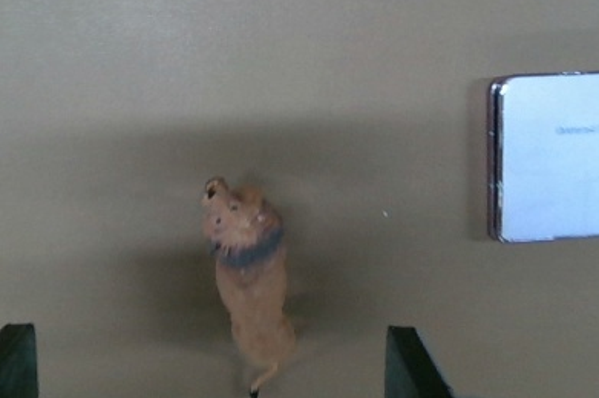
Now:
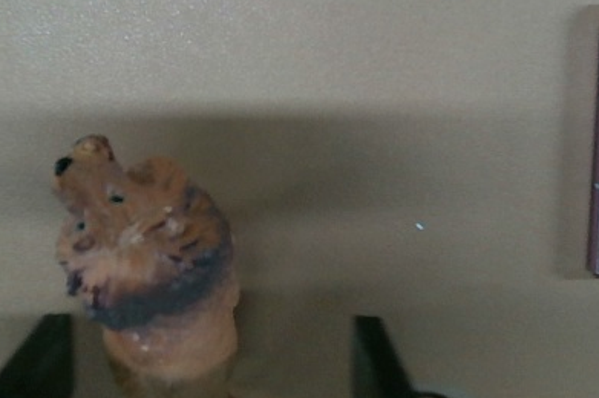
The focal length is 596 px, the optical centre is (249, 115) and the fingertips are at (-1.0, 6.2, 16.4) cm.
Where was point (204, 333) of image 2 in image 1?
[272, 269]
